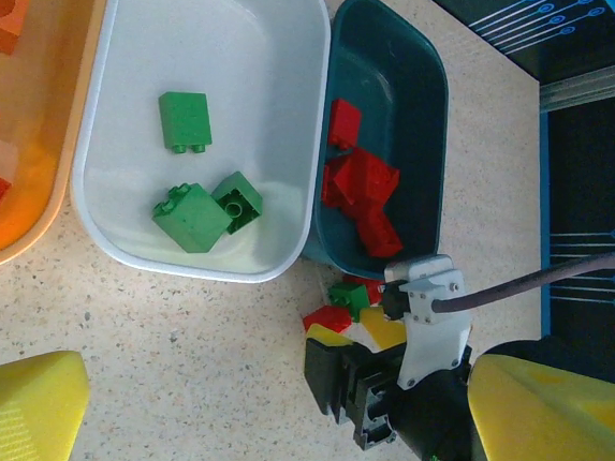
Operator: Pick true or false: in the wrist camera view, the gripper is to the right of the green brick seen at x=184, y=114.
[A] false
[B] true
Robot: [B] true
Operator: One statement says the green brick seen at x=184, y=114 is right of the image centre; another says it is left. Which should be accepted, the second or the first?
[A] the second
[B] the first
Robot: [A] the second
